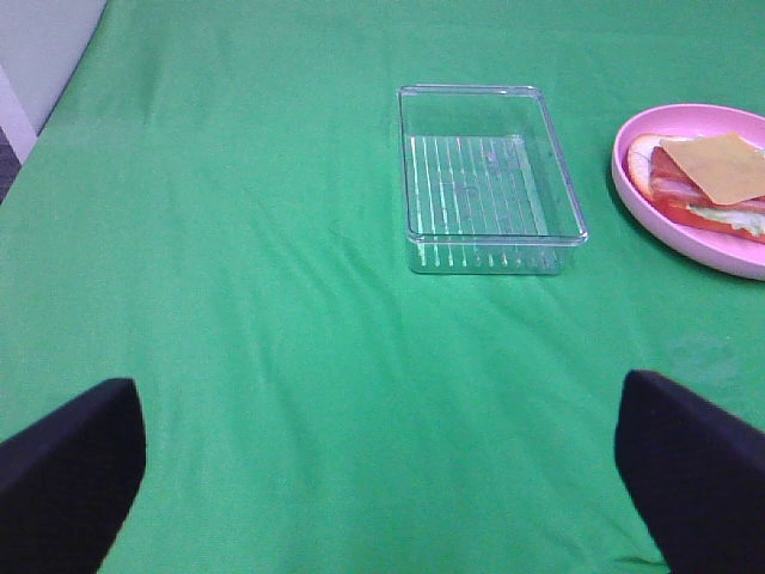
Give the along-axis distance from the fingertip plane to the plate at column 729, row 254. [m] Around 0.322 m forward.
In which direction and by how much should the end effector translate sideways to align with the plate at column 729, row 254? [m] Probably 0.272 m to the right.
